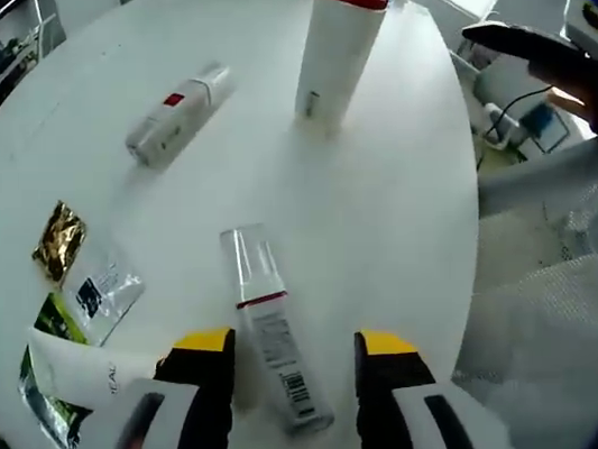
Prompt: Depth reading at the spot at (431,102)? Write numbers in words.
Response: Twenty-six centimetres

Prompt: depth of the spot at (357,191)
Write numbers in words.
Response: Eighteen centimetres

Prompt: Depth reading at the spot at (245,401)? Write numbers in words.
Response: Eleven centimetres

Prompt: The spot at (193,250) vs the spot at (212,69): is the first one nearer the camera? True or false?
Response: True

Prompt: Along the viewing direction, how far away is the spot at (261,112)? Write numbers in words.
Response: Twenty centimetres

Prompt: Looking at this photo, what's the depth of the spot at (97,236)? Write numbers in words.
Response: Thirteen centimetres

